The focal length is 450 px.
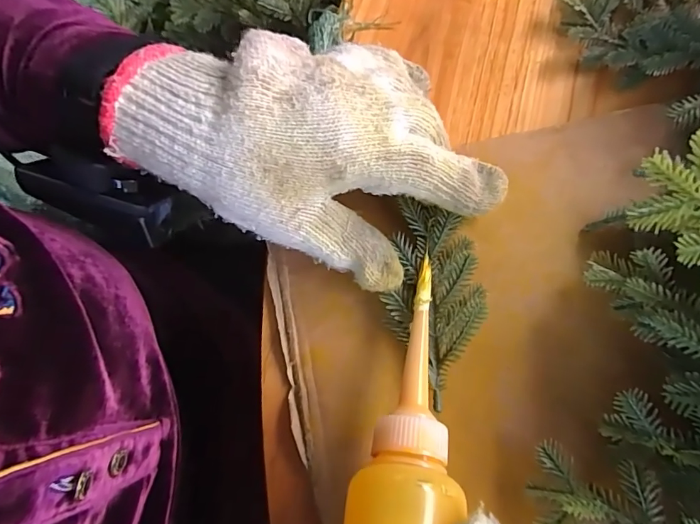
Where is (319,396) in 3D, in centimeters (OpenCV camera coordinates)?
(-1.4, 6.6, 21.9)

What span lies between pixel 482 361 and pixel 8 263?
0.218 metres

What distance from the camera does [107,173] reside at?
21.2cm

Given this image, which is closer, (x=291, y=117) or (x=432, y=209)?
(x=291, y=117)

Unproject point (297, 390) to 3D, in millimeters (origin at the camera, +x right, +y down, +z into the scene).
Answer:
(-25, 63, 224)

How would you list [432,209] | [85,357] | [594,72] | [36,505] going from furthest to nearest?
[594,72] > [432,209] > [85,357] > [36,505]

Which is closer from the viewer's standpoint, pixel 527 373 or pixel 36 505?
pixel 36 505

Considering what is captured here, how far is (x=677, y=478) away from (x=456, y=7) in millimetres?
293

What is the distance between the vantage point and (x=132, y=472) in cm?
22.0

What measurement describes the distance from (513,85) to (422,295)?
0.158 metres

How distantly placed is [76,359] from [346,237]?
0.128m

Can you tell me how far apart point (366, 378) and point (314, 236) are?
74 mm

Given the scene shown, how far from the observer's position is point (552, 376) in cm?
21.2

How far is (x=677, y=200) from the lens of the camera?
14.5 cm

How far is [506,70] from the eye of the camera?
10.97 inches

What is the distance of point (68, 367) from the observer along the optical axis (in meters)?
0.198

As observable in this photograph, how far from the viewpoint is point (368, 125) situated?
18.4 centimetres

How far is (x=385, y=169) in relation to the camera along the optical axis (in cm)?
18.9

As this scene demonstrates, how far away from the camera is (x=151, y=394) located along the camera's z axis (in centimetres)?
24.6

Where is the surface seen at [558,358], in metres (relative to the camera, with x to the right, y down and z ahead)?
(0.103, 0.048, 0.214)

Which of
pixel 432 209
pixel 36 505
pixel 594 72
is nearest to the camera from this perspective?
pixel 36 505

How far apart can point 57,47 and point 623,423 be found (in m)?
0.298

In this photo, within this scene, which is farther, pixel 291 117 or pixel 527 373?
pixel 527 373
